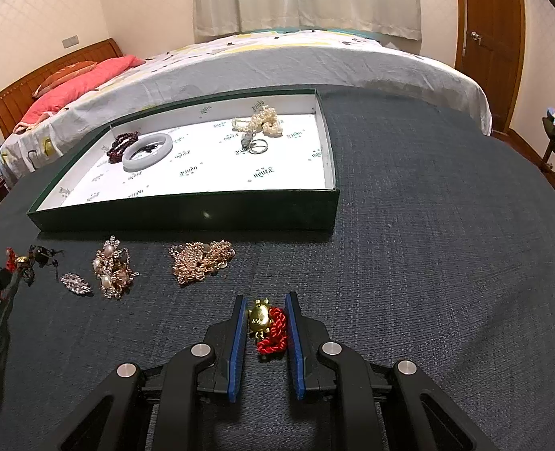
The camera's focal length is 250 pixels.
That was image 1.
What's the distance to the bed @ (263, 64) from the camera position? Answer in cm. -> 44.3cm
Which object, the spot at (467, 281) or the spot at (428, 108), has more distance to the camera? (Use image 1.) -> the spot at (428, 108)
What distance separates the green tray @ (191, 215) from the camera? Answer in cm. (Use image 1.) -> 15.9cm
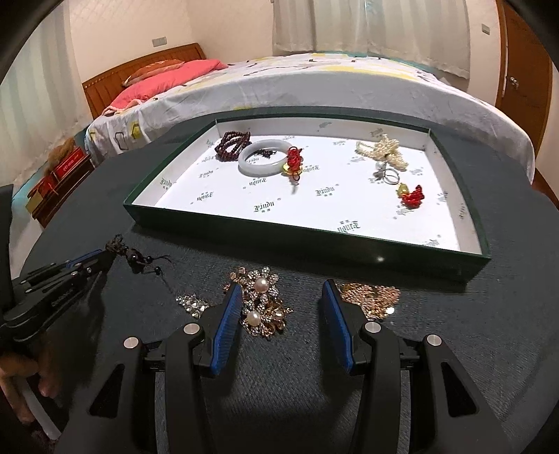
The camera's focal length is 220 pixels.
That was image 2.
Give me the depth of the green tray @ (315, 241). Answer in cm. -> 13.0cm
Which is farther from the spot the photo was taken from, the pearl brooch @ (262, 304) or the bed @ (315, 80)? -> the bed
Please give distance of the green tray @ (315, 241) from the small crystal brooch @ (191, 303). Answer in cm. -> 9.3cm
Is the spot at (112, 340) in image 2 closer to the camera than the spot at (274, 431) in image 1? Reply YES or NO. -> NO
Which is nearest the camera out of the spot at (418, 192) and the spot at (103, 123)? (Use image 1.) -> the spot at (418, 192)
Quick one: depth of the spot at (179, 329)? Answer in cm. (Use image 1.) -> 12.3cm
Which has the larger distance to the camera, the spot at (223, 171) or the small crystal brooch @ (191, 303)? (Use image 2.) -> the spot at (223, 171)
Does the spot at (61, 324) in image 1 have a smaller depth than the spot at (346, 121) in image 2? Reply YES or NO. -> YES
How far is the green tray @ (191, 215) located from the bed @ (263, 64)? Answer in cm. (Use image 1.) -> 44.0cm
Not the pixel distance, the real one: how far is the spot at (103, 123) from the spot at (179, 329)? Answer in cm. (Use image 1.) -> 72.1cm
